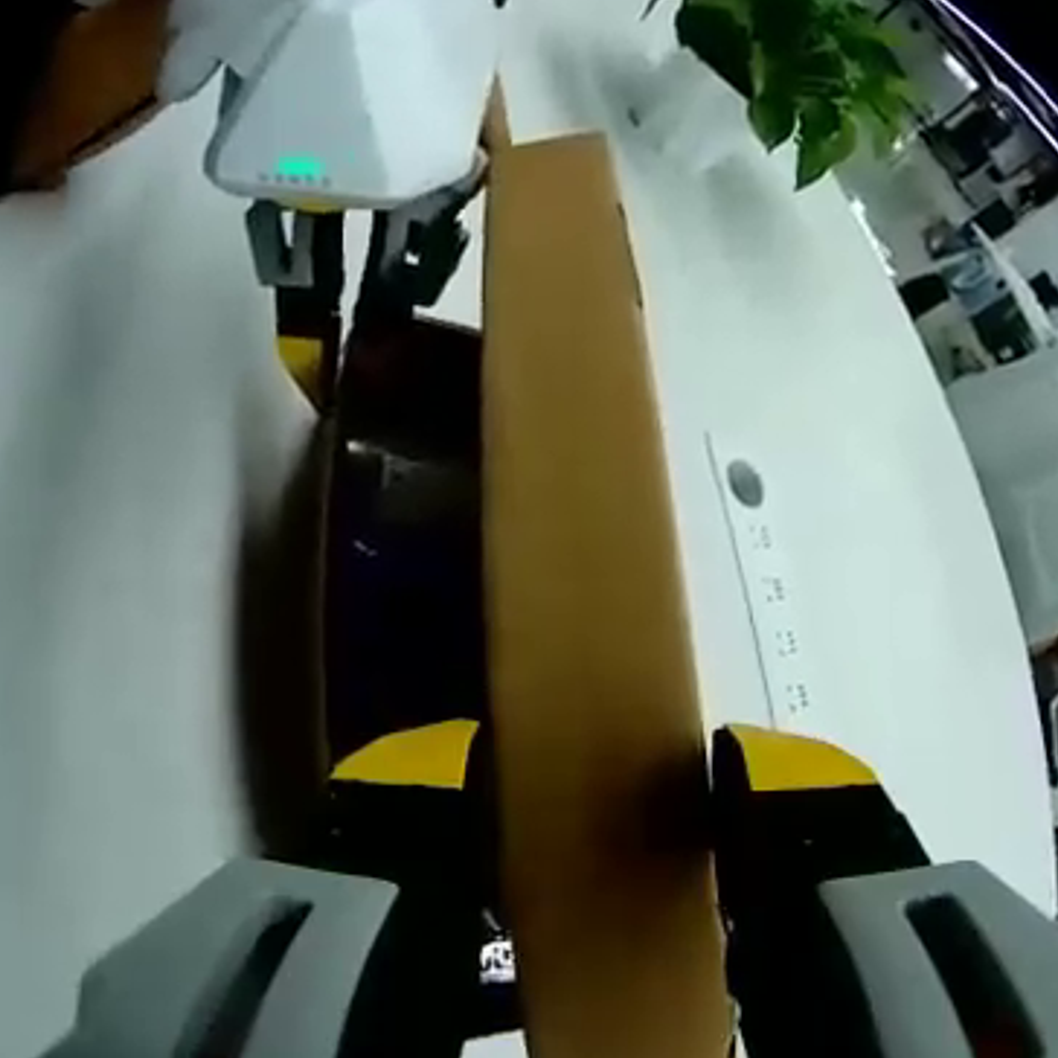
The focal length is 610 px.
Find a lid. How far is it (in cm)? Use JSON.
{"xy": [579, 472], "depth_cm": 14.0}
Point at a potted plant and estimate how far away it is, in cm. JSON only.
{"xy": [783, 21], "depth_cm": 48.1}
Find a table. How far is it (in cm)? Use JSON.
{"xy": [71, 501], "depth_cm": 21.4}
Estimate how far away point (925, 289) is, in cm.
330.1
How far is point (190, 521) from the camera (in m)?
0.247
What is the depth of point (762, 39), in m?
0.498
